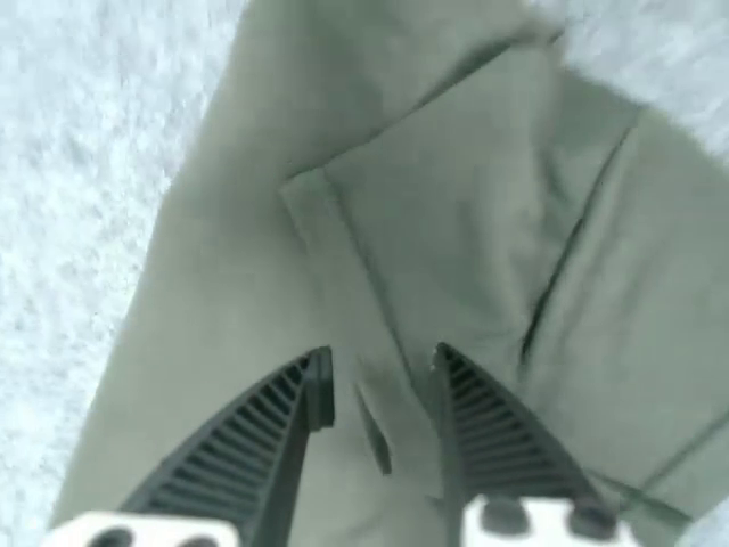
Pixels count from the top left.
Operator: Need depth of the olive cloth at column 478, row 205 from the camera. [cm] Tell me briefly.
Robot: The range from the camera to the olive cloth at column 478, row 205 is 17.8 centimeters.
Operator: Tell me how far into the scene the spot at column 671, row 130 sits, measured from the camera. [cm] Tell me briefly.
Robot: In this image, the depth of the spot at column 671, row 130 is roughly 16.3 centimeters.
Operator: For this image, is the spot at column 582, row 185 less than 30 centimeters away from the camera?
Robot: yes
